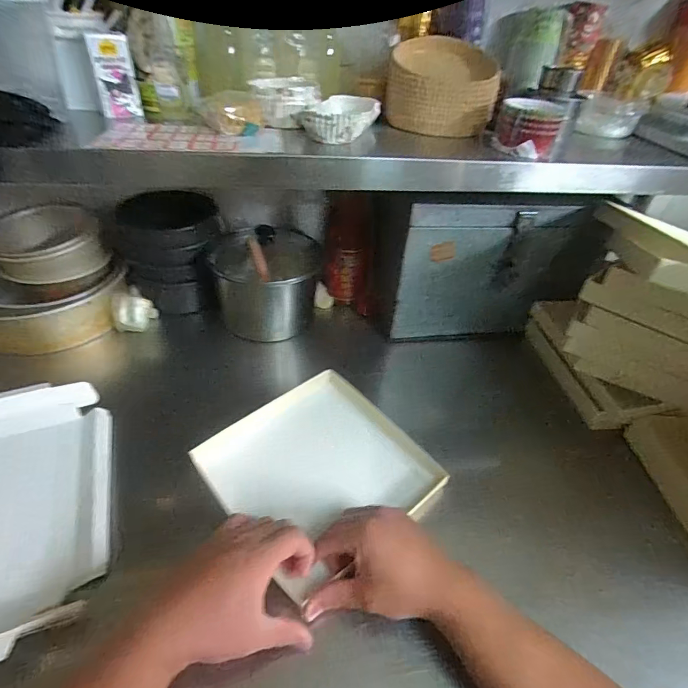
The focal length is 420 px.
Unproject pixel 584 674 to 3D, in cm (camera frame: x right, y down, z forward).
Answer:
(18.7, 25.7, 32.4)

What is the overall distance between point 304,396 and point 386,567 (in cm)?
27.0

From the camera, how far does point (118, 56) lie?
1.674 feet

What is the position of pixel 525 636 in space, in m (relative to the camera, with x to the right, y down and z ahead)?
(0.148, 0.239, 0.339)

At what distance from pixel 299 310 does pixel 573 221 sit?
453mm

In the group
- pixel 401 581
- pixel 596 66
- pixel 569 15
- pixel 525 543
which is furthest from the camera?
pixel 596 66

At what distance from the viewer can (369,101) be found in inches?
22.98

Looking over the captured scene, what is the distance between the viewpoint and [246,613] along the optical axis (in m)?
0.35

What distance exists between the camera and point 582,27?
2.094 ft

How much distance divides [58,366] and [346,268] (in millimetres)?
516

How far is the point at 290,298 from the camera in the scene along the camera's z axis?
2.311 ft

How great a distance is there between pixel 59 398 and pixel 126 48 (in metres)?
0.45

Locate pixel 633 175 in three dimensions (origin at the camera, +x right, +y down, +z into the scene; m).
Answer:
(0.386, -0.225, 0.555)

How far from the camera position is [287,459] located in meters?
0.53

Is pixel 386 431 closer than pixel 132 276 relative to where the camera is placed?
Yes

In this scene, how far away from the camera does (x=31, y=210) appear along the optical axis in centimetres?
66.0

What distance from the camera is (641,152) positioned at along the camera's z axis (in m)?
0.66

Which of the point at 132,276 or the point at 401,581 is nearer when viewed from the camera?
the point at 401,581

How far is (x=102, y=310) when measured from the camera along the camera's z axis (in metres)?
0.67

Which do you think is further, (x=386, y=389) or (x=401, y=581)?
(x=386, y=389)

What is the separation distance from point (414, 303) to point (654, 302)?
315 millimetres

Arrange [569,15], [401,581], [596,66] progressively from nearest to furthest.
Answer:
[401,581] → [569,15] → [596,66]

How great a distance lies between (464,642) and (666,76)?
848 millimetres
